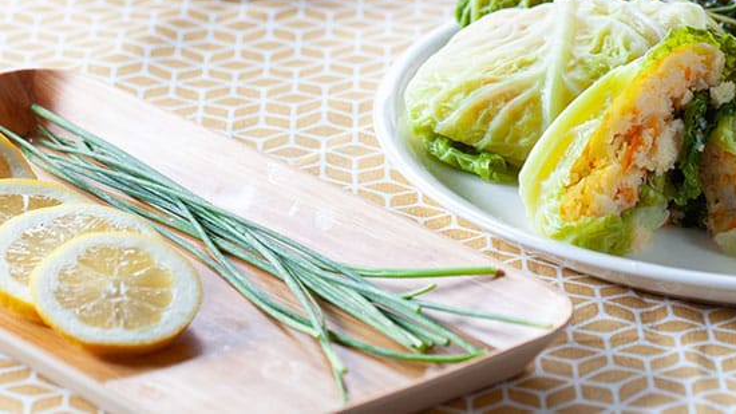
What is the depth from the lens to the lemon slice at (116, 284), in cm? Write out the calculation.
Opposite edges: (29, 292), (203, 292)
True size across the line of sight ≈ 5.9 cm
Size in pixels = 203 - 29 = 174 px
Focal length ≈ 2920 px
Depth = focal length × true size / size in pixels = 2920 × 5.9 / 174 = 99.0 cm
